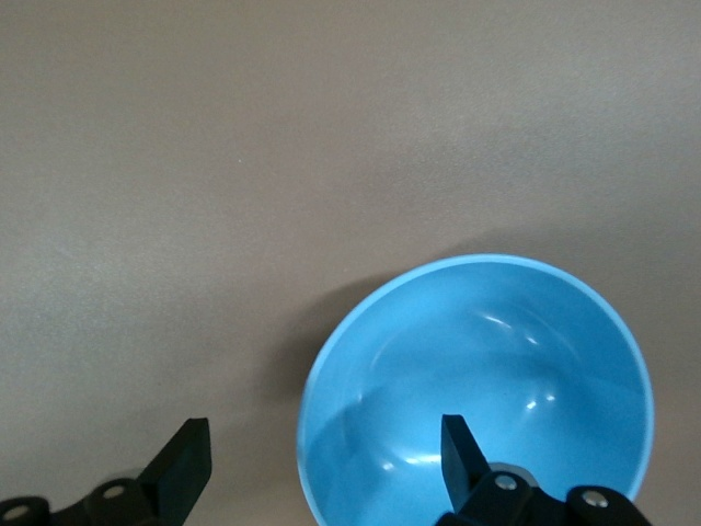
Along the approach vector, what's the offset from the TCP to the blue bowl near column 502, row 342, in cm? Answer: about 2.8cm
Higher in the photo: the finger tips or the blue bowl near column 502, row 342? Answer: the blue bowl near column 502, row 342
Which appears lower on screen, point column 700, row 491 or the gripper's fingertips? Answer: point column 700, row 491
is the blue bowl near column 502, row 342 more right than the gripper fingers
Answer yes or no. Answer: yes
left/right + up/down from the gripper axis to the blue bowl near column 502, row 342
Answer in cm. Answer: right: 7.7cm, up: 2.6cm
